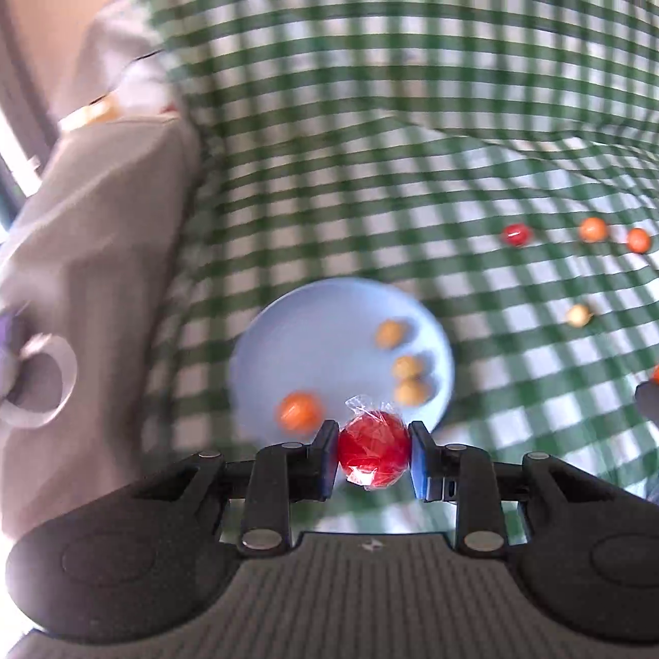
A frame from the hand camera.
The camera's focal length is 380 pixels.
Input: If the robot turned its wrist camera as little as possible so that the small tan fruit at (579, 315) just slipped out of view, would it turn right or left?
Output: Left.
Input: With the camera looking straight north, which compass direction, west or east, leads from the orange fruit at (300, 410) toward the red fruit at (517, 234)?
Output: East.
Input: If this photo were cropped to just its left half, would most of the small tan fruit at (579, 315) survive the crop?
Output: No.
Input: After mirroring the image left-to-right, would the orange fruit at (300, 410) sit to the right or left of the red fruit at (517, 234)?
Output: Right.
